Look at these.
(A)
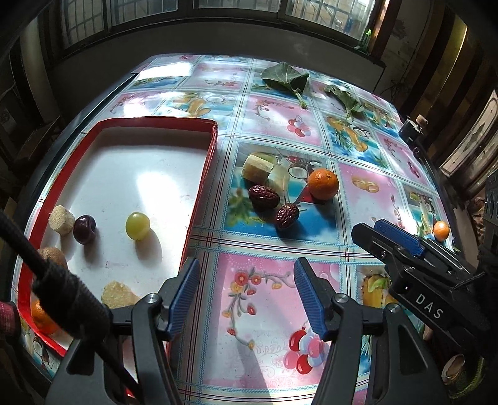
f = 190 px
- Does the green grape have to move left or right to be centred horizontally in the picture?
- Right
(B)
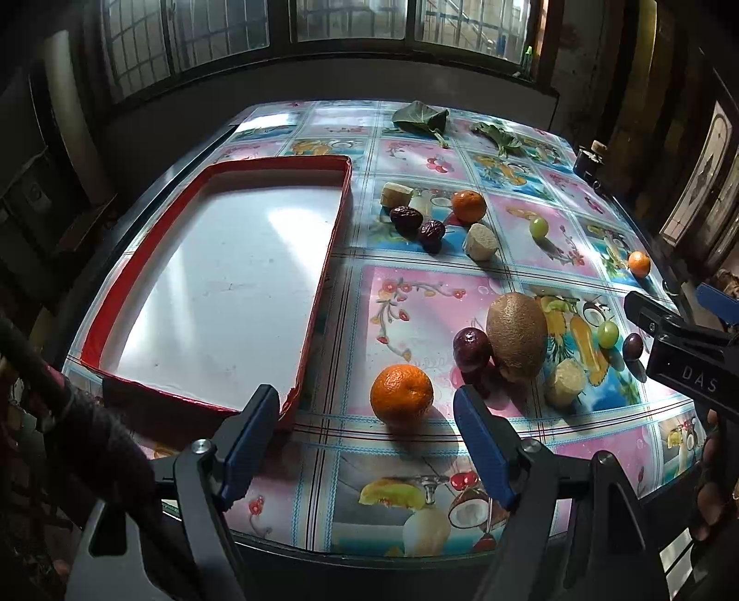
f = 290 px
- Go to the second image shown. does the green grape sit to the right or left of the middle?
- Right
